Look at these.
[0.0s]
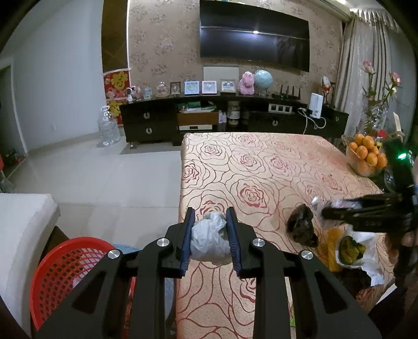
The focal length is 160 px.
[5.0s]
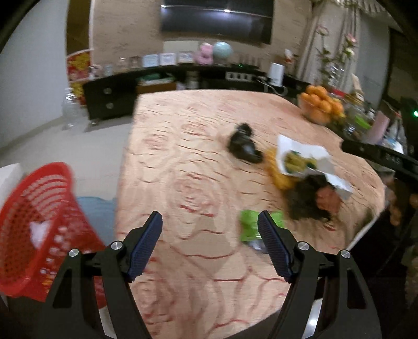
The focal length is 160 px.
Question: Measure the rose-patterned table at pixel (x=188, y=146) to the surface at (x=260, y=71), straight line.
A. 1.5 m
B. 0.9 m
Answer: A

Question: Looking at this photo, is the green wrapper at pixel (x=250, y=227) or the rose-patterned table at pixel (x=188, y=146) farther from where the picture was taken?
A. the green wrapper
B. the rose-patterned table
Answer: B

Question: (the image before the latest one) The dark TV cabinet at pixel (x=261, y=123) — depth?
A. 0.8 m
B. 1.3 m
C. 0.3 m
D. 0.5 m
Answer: B

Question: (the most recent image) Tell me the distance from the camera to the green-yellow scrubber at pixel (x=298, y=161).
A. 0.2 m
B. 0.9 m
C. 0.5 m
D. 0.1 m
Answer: A

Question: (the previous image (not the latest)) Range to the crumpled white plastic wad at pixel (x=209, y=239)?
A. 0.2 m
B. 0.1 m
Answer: B

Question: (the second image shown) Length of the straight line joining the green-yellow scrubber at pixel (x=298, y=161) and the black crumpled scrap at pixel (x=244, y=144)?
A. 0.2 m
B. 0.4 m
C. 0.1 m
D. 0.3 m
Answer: C

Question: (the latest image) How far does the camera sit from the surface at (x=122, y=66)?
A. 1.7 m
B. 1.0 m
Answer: B

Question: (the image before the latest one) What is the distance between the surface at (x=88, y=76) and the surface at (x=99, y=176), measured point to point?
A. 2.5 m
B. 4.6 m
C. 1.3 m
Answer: C

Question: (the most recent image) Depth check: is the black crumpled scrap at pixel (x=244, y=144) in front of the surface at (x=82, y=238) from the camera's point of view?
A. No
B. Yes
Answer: A

